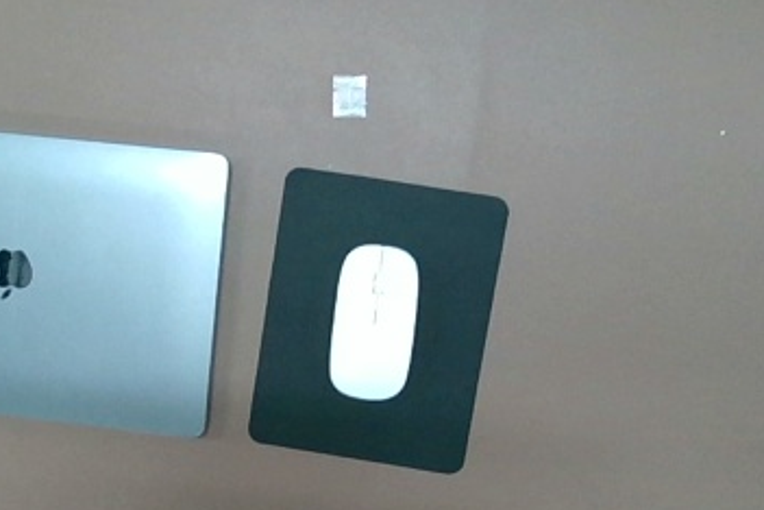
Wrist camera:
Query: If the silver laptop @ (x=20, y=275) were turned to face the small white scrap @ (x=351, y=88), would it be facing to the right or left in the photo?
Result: right
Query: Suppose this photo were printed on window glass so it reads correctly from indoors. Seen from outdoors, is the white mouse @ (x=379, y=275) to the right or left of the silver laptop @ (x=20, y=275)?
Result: left
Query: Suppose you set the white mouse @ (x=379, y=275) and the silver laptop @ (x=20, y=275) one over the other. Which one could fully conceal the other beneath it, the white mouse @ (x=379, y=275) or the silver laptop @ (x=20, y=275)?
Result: the silver laptop
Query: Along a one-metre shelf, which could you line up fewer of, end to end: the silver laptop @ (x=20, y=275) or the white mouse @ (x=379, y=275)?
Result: the silver laptop
